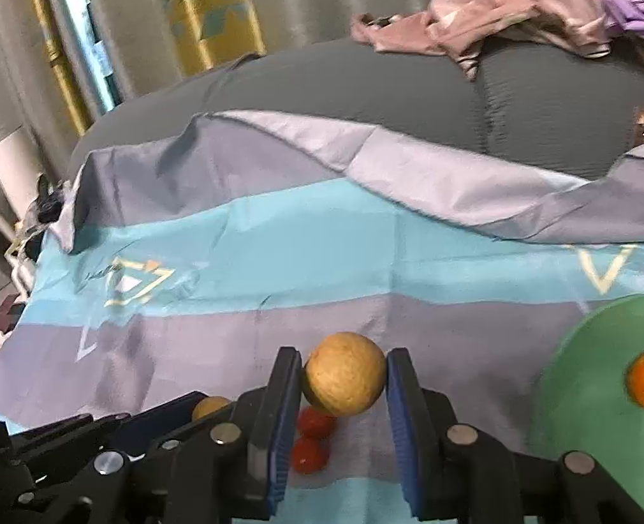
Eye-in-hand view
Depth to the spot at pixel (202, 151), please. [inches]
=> 22.2
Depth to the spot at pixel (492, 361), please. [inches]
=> 11.0
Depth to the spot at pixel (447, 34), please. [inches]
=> 17.6
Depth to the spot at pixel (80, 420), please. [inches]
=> 6.3
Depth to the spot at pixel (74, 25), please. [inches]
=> 31.2
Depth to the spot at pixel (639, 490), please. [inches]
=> 6.6
